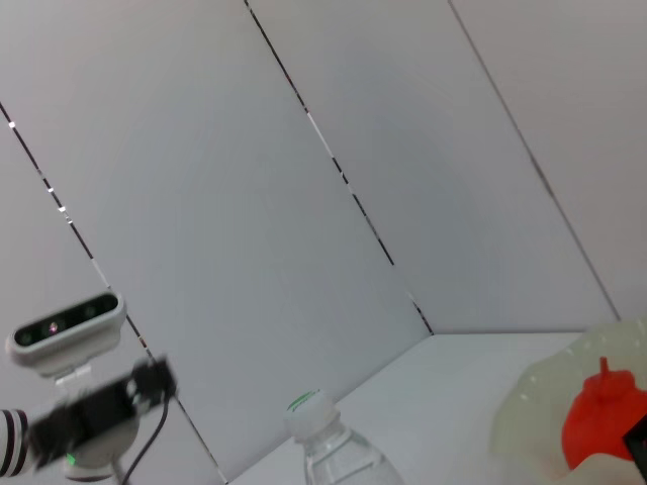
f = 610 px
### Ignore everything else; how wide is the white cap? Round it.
0.03m, roughly.

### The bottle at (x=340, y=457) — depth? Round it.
It's about 0.38m away.

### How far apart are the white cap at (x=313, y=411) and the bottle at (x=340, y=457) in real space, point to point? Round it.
~0.03m

